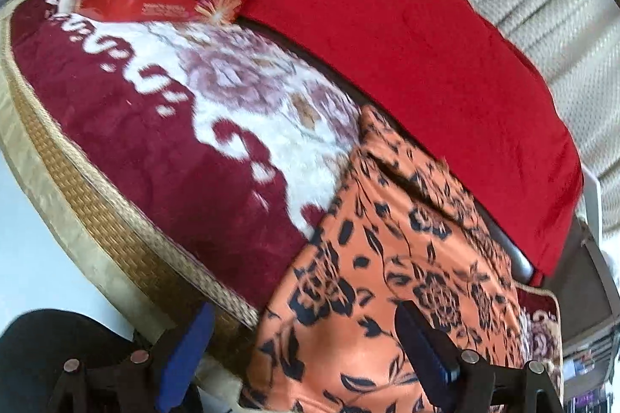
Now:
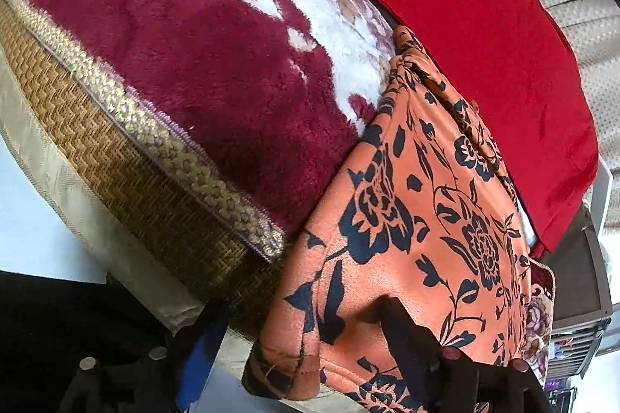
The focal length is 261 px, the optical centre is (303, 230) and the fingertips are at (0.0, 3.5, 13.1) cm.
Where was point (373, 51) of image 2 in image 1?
[331, 151]
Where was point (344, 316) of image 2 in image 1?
[303, 361]
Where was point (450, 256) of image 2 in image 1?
[396, 312]
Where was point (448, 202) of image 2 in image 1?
[398, 269]
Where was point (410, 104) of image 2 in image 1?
[362, 193]
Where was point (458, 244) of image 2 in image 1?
[407, 301]
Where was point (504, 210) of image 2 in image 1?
[466, 260]
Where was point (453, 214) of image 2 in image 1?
[403, 279]
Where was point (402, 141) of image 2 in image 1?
[349, 230]
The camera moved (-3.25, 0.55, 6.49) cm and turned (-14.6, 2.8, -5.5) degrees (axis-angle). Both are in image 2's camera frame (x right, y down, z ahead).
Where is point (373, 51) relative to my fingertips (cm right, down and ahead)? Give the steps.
In image 1: (331, 151)
Lens distortion: too large to triangulate
Depth by eye ≈ 18.3 cm
Right of the camera ≈ 6.1 cm
Down from the camera ≈ -15.7 cm
Offset = (right, down, depth) - fingertips = (6.1, -15.7, 18.3) - (0.0, 3.5, 13.1) = (6.1, -19.2, 5.2) cm
Between the fingers? no
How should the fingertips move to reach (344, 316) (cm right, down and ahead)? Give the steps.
In image 1: (303, 361)
Lens distortion: small
Corrected for the turn = (303, 361) rotated by (14.6, -2.8, 5.5) degrees = (282, 285)
Disparity in x = 282 - 344 = -62 px
Pixels from centre = 282 - 303 = -21 px
Depth = (focal length · move right - pixels from centre · move ahead) / disparity = (261 · (-3.25) - (-21) · 6.49) / (-62) = (-848.25 - (-136.29)) / (-62) = -711.96 / (-62) = 11.5 cm
Right of the camera ≈ 1.9 cm
Down from the camera ≈ 4.0 cm
Offset = (right, down, depth) - fingertips = (1.9, 4.0, 11.5) - (0.0, 3.5, 13.1) = (1.9, 0.5, -1.6) cm
Between the fingers? yes
